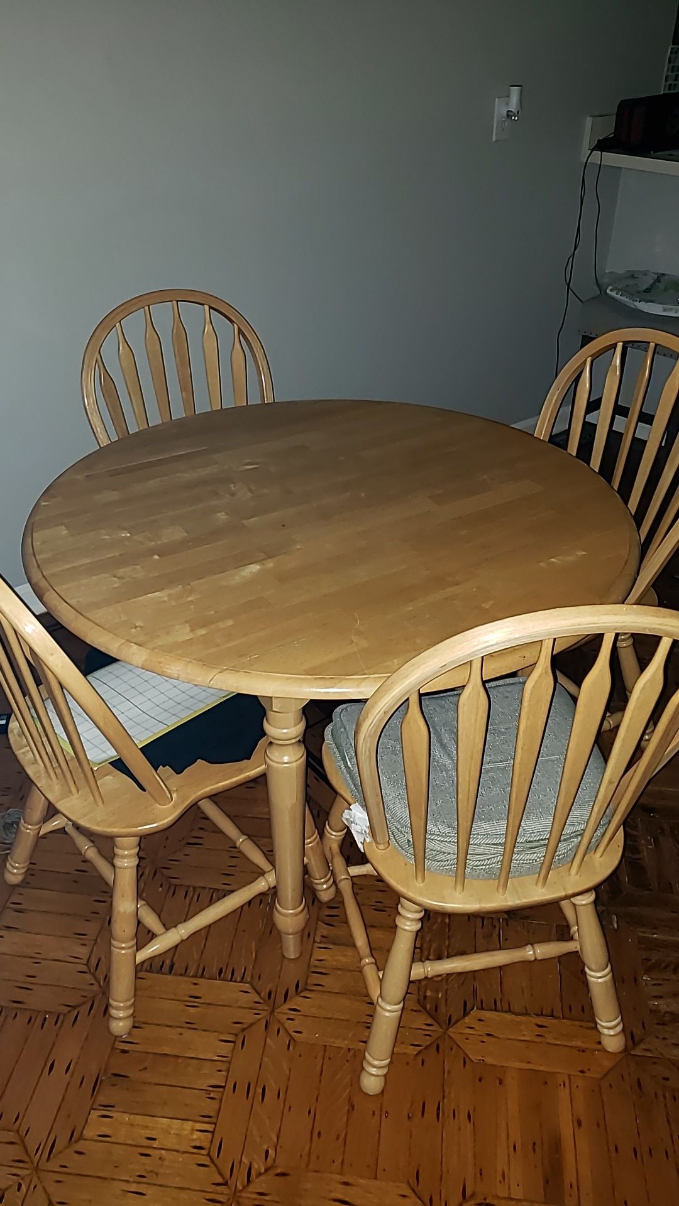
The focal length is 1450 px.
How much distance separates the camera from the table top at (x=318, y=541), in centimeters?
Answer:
It's 237 cm away.
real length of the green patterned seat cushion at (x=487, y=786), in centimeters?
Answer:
It comes to about 44 cm.
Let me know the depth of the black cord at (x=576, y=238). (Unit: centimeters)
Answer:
The black cord at (x=576, y=238) sits about 430 cm away.
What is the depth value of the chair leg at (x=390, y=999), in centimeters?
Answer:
230 cm or so.
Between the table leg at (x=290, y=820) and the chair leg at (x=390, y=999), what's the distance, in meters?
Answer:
approx 0.32 m
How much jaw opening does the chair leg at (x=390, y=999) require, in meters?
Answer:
Around 0.04 m, I'd say.
